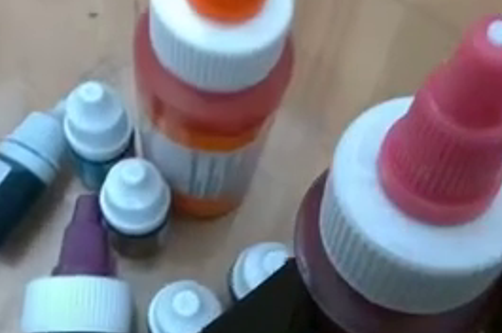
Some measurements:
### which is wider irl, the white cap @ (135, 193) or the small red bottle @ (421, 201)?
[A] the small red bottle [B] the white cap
A

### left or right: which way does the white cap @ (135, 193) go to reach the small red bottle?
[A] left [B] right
B

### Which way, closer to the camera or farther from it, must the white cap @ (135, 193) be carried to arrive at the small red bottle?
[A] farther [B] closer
B

